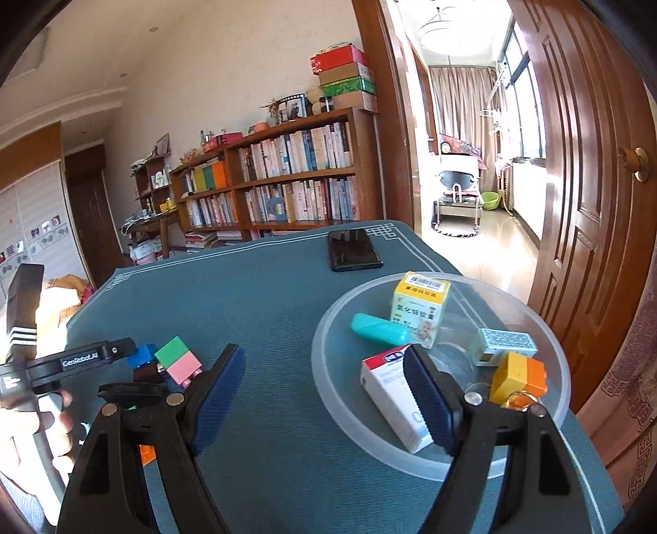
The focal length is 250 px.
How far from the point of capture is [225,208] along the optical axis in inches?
61.20

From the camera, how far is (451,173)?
2339mm

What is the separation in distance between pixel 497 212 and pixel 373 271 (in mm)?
4072

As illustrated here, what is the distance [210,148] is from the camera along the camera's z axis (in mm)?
1218

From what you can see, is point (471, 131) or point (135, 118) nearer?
point (135, 118)

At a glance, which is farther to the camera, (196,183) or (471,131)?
(471,131)

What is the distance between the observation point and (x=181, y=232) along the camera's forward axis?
1896 mm

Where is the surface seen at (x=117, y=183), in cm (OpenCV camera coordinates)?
(-344.4, -163.2, 293.6)

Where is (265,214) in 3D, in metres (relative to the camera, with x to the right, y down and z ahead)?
(-0.336, -0.383, 1.390)

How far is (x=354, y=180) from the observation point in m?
1.039

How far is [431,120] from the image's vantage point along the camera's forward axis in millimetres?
3225

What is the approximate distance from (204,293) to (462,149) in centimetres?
472.4

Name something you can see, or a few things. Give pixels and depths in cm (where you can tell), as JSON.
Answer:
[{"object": "yellow-orange brick", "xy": [518, 376], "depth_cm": 13.1}, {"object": "black phone", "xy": [355, 249], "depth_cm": 41.5}, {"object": "key ring", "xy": [520, 401]}, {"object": "teal case", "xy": [380, 329], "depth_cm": 19.5}, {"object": "clear bowl", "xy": [341, 302]}]

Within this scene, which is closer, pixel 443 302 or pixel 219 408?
pixel 219 408

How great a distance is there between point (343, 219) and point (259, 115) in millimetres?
845

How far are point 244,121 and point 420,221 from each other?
123.3 centimetres

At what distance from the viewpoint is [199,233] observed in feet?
5.768

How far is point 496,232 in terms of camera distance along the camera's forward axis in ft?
8.162
